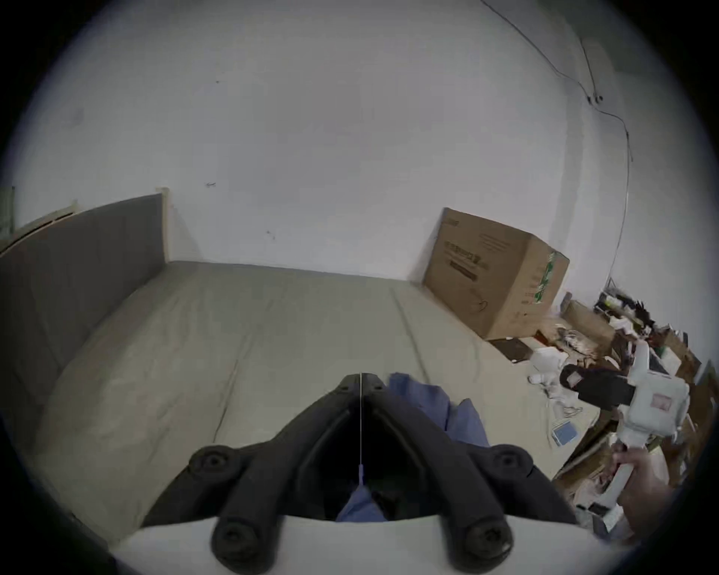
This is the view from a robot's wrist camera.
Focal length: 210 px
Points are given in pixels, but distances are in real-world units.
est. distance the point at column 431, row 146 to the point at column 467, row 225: 49 centimetres
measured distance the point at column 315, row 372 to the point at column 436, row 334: 51 centimetres
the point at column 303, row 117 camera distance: 77 centimetres
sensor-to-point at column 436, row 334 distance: 79 centimetres
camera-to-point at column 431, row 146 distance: 97 centimetres
